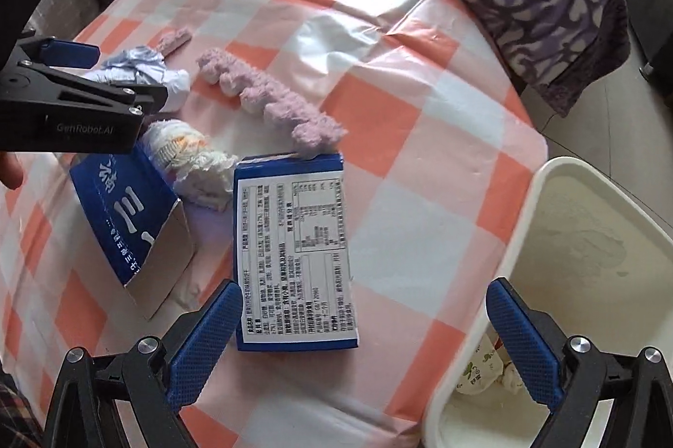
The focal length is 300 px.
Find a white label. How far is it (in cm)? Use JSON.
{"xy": [293, 252], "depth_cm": 13.0}
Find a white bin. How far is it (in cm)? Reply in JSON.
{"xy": [586, 296], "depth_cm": 28.1}
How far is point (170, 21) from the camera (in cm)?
22.4
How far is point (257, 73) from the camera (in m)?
0.180
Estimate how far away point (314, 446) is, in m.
0.113
